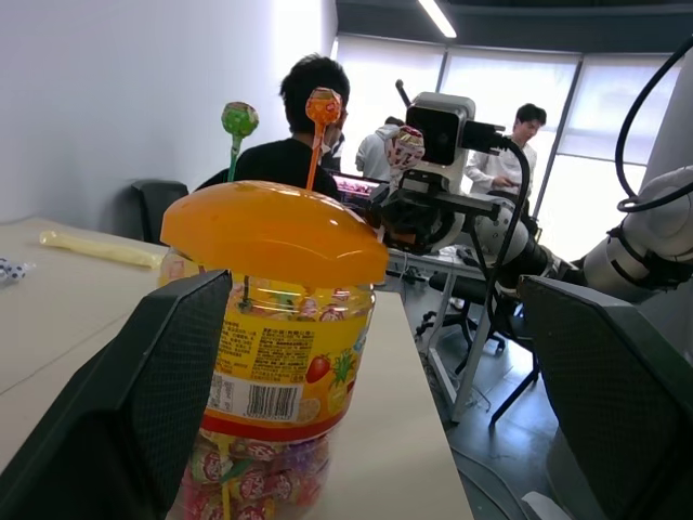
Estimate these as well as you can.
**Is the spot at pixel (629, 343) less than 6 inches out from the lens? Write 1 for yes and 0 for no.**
1

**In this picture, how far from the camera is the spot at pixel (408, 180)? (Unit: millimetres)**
311 millimetres.

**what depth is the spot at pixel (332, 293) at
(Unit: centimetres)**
22.9 centimetres.

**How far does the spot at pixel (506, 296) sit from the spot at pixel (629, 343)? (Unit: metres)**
0.396 metres.

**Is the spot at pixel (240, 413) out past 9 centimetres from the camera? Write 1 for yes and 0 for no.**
1

